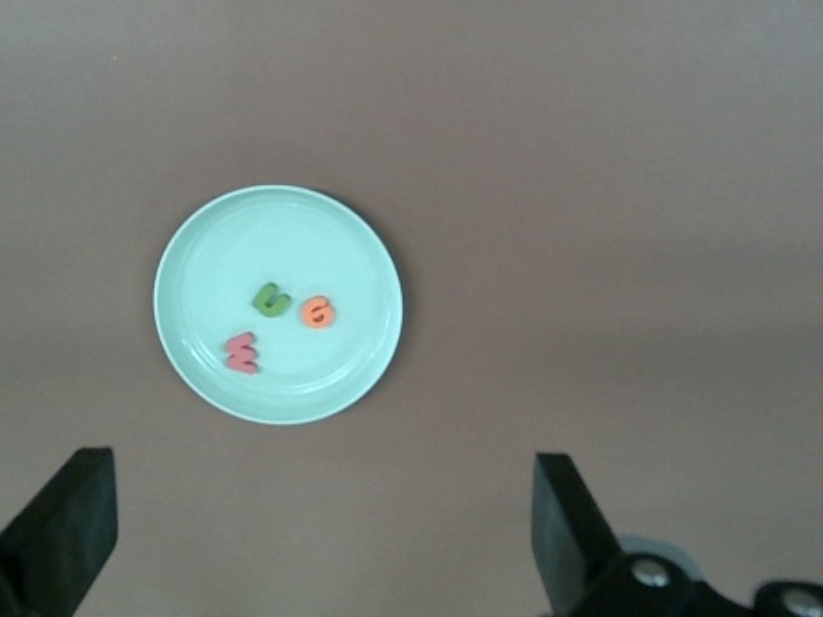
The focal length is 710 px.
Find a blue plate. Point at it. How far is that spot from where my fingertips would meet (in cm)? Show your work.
Where the fingertips would meet: at (330, 469), depth ~ 16.4 cm
Blue plate: at (293, 239), depth ~ 57.6 cm
Ahead = object depth - fingertip depth = 57.6 - 16.4 = 41.2 cm
Right of the fingertips ~ -5.7 cm
Down from the fingertips ~ -3.6 cm
Total distance = sqrt(ahead**2 + right**2 + down**2) = sqrt(41.2**2 + (-5.7)**2 + (-3.6)**2) = 41.7 cm
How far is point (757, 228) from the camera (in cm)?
56.4
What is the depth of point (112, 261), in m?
0.592
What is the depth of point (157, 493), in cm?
62.8
